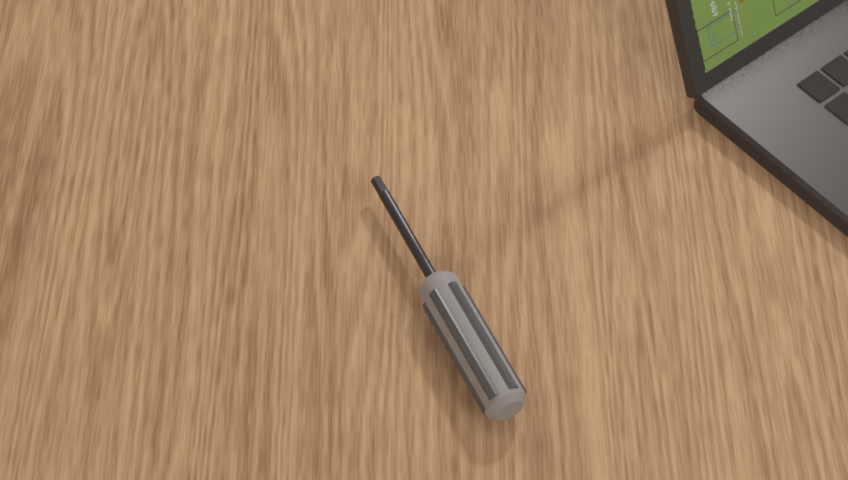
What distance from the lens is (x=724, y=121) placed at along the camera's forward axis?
2.705ft

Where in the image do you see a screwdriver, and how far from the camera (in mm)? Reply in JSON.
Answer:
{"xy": [461, 328], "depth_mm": 724}

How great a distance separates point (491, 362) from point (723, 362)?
0.373ft

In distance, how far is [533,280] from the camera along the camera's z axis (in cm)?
76.8

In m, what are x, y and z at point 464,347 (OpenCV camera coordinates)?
(0.018, 0.048, 0.719)

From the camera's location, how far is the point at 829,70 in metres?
0.848

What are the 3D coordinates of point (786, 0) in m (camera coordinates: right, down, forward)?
(0.192, -0.127, 0.854)

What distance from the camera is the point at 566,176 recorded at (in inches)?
31.85

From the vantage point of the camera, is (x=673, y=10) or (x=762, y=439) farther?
(x=673, y=10)

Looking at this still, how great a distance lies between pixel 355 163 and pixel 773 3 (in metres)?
0.239

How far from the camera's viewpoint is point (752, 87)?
838mm

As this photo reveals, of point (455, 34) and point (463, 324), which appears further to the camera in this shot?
point (455, 34)

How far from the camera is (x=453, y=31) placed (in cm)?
86.6

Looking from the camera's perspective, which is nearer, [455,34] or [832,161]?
[832,161]

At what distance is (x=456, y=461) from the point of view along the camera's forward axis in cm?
70.5

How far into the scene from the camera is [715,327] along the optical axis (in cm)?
75.8

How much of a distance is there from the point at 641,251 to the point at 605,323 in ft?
0.158

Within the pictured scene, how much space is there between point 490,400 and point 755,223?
7.16 inches
